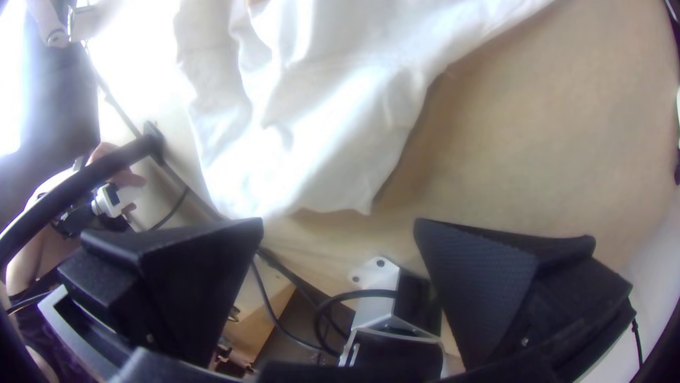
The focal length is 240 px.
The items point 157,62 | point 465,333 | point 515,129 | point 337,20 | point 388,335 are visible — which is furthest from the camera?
point 157,62

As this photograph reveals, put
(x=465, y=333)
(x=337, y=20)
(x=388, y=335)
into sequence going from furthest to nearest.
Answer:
(x=388, y=335) > (x=337, y=20) > (x=465, y=333)

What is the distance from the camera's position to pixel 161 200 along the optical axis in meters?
0.307

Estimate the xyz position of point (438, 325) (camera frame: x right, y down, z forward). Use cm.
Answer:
(9.1, 15.2, 17.6)

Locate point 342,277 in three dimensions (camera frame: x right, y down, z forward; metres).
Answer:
(0.002, 0.123, 0.241)

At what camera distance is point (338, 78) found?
0.414 ft

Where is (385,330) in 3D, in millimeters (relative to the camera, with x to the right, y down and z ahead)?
(38, 141, 167)

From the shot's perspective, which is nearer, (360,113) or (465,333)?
(465,333)

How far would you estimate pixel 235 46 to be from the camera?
16.5 cm

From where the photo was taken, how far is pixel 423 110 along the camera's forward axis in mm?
148

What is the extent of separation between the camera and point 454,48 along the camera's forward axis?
110 mm

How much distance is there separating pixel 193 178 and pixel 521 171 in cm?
32.4

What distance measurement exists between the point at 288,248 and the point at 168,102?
0.687 feet

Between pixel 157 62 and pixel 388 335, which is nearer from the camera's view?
pixel 388 335

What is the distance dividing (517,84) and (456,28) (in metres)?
0.057

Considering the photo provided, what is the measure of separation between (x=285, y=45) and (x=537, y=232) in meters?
0.239

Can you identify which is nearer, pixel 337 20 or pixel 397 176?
pixel 337 20

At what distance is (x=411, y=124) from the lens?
0.449 ft

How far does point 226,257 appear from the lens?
0.074 m

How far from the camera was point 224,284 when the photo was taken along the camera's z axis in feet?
0.239

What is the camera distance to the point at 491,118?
13.5cm

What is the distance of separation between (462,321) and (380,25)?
14.1 centimetres

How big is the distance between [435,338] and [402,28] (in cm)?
23.8
